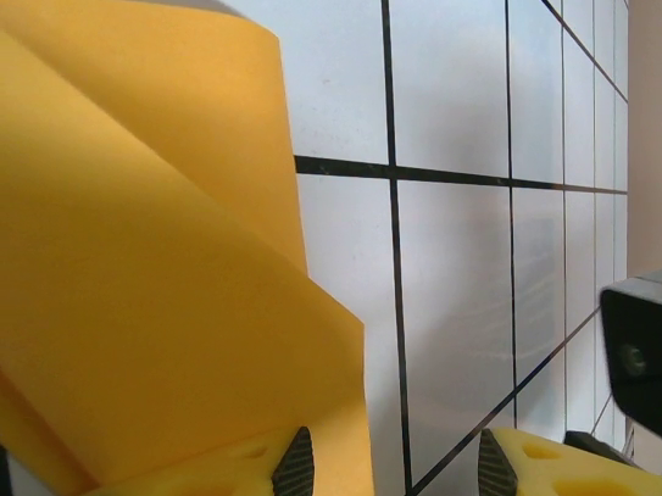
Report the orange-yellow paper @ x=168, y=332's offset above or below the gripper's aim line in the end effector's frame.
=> 0.029 m up
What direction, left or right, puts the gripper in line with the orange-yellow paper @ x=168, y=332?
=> left
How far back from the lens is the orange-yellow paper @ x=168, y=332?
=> 0.078 m
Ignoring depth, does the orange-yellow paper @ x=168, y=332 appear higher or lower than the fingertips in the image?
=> higher
